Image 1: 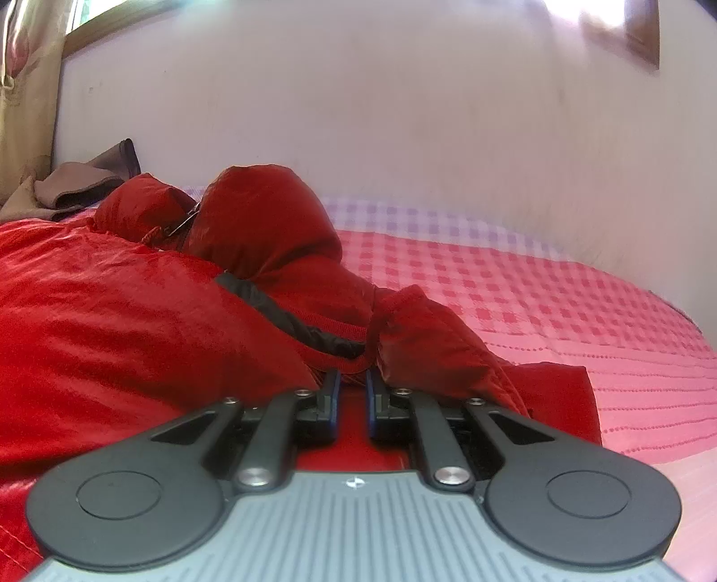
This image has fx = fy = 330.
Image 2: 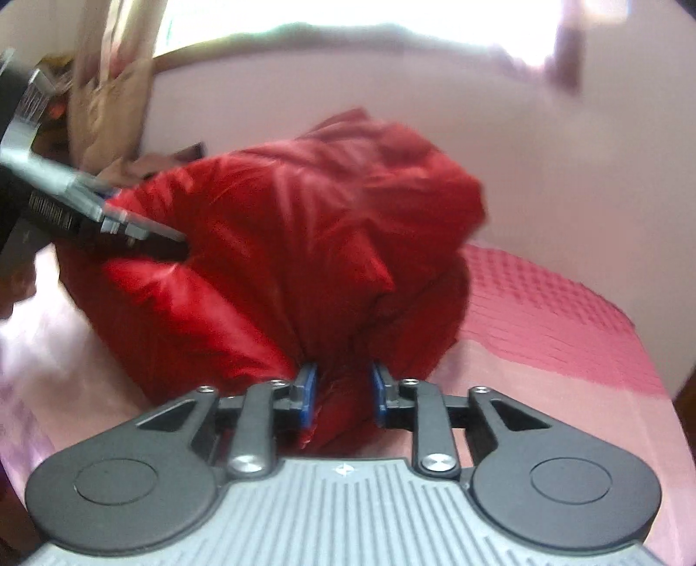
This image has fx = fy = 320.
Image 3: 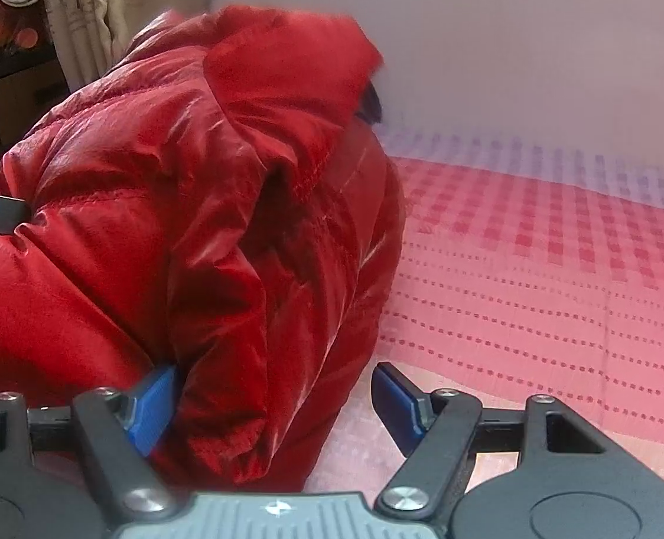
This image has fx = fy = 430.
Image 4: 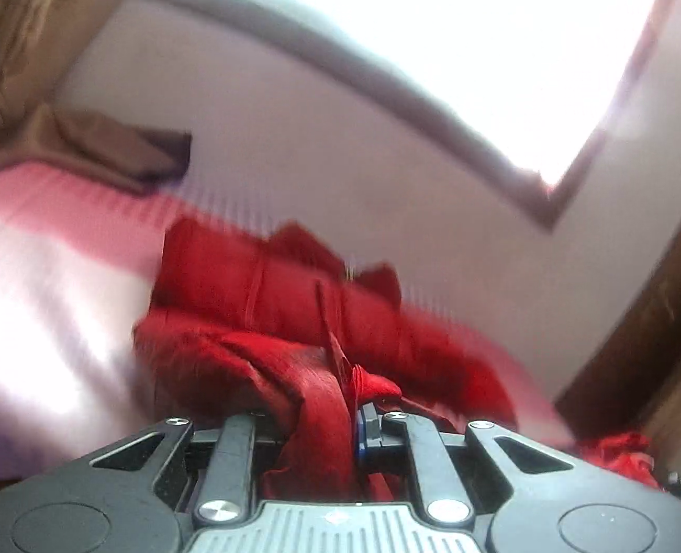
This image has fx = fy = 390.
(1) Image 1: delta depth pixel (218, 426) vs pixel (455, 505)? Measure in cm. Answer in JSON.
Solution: {"estimate_cm": 2.5}
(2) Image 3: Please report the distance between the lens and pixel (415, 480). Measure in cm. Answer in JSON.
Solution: {"estimate_cm": 6.5}
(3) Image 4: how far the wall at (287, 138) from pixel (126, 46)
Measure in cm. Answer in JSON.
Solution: {"estimate_cm": 40.2}
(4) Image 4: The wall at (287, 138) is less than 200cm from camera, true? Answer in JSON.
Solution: {"estimate": true}
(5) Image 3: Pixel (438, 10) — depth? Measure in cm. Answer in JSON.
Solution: {"estimate_cm": 46.5}
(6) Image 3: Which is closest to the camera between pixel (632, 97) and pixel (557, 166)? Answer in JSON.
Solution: {"estimate": "pixel (632, 97)"}
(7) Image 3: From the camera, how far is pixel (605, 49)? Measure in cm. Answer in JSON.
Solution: {"estimate_cm": 37.6}
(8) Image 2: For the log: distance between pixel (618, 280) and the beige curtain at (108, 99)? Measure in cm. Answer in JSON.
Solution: {"estimate_cm": 149.0}
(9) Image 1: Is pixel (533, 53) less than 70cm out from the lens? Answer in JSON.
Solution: {"estimate": true}
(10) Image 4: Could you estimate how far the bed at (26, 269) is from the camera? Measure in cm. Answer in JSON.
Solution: {"estimate_cm": 27.4}
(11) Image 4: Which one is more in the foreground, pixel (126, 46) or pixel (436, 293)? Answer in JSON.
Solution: {"estimate": "pixel (126, 46)"}
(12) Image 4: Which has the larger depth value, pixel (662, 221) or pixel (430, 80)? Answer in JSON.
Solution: {"estimate": "pixel (662, 221)"}
